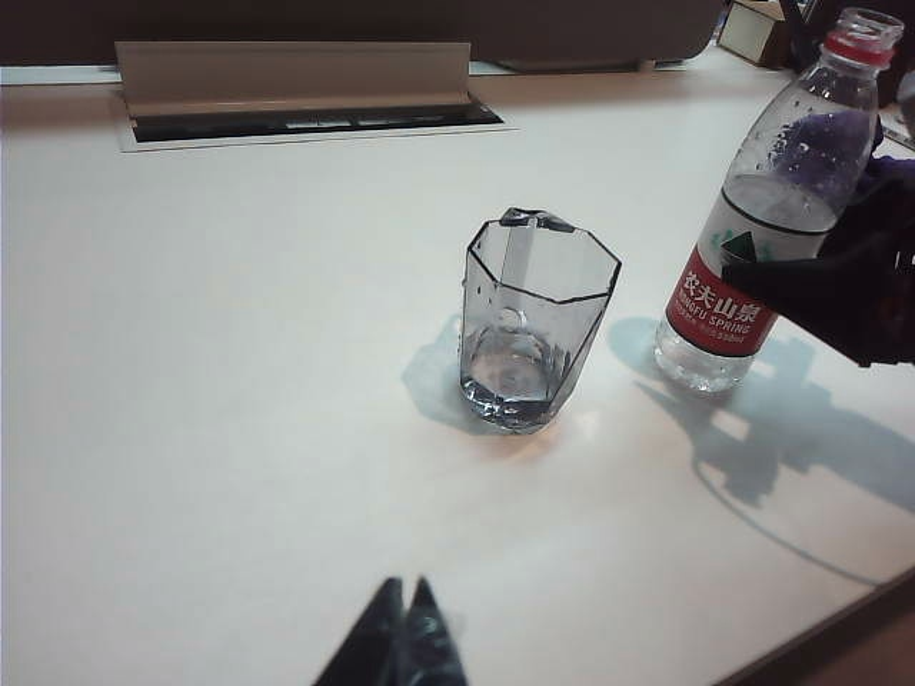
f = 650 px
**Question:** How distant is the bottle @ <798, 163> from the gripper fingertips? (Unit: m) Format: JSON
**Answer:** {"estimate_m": 0.321}

